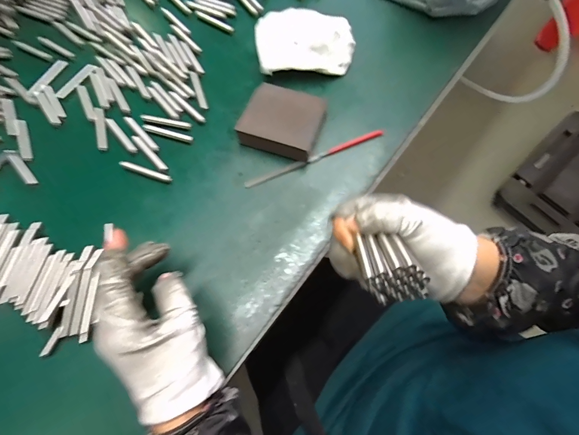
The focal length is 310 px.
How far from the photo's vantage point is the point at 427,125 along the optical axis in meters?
0.720

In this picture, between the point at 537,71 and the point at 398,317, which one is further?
the point at 537,71

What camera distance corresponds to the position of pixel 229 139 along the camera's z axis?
0.343 m

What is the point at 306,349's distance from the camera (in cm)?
45.6

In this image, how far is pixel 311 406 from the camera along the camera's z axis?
396 millimetres

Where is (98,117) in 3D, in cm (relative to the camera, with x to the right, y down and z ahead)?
(-22.3, -11.7, 35.6)

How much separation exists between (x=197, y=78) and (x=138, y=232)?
0.652 feet

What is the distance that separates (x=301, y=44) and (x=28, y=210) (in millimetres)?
352

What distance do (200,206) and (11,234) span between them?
192mm

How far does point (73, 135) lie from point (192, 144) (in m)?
0.145

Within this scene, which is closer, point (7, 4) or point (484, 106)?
point (7, 4)

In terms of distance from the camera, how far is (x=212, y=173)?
329 mm

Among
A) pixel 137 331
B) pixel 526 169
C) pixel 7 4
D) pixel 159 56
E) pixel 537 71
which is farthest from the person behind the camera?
pixel 526 169

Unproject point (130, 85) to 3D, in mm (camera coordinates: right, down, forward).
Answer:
(-194, -160, 371)

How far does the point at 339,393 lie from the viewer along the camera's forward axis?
40.1 centimetres

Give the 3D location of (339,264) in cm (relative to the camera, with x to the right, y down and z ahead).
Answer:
(3.9, 3.6, 23.5)

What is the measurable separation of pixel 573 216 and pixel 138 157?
1295 mm

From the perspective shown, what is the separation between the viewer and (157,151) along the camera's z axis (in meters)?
0.340

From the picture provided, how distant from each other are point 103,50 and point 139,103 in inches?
4.01

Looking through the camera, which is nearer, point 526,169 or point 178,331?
point 178,331

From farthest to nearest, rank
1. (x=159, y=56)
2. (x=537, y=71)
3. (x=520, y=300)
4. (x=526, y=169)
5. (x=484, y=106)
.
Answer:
(x=526, y=169), (x=484, y=106), (x=537, y=71), (x=159, y=56), (x=520, y=300)

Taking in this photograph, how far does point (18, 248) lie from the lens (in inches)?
11.82

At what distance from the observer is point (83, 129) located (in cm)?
36.0
